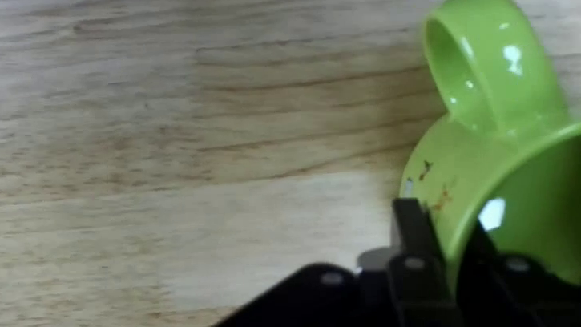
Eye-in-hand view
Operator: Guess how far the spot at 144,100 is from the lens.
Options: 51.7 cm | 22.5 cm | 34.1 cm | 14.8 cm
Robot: 22.5 cm
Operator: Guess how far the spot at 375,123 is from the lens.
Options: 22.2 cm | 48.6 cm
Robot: 22.2 cm
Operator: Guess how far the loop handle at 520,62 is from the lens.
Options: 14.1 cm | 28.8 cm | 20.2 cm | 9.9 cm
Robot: 14.1 cm
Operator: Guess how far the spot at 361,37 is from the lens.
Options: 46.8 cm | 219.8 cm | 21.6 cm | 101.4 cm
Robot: 21.6 cm
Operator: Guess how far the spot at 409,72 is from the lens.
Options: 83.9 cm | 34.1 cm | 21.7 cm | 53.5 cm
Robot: 21.7 cm
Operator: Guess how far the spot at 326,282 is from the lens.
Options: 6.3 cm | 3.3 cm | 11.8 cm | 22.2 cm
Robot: 11.8 cm
